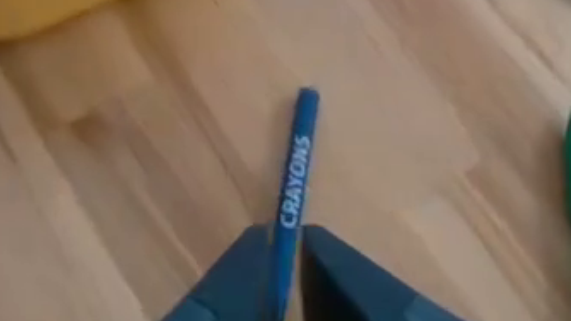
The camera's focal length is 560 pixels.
Operator: How far away from the viewer does point 212,251 sit? Report lengths in cm. Reply in plain English.
Robot: I'd say 17.3 cm.
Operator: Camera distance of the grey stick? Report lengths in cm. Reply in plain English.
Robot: No grey stick in view, so I can't say.
Operator: depth of the blue crayon
Report lengths in cm. Reply in plain English.
Robot: Around 18.2 cm.
Operator: camera to point 358,127 distance pls
Report lengths in cm. Reply in plain English.
Robot: It's about 19.7 cm away.
